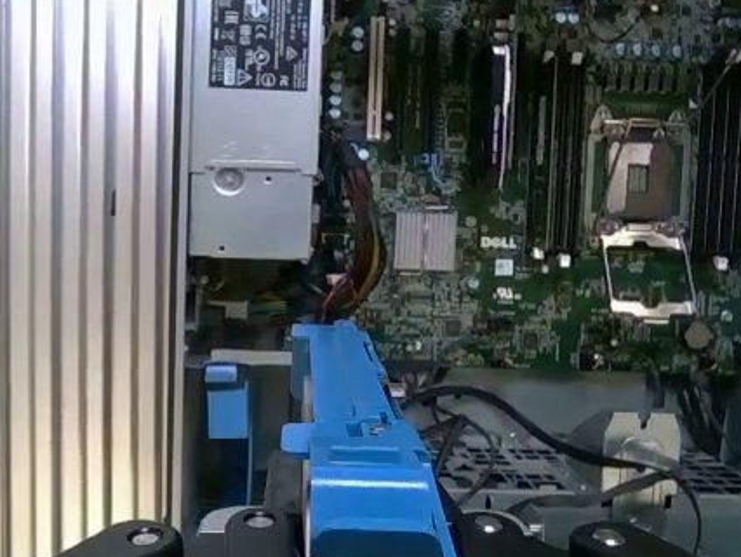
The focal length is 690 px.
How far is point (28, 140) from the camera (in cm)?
52.7
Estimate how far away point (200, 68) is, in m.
0.357
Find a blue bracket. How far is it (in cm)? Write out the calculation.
Pixel: (376, 514)
Edge pixels: (307, 504), (436, 480)
Size in the image = √((436 − 307)² + (504 − 480)²) = 131 px
True size ≈ 2.1 cm
Depth = focal length × true size ÷ size in the image = 690 × 2.1 ÷ 131 = 11.1 cm
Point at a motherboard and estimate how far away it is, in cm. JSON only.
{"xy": [550, 126], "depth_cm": 50.3}
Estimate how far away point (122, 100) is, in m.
0.528
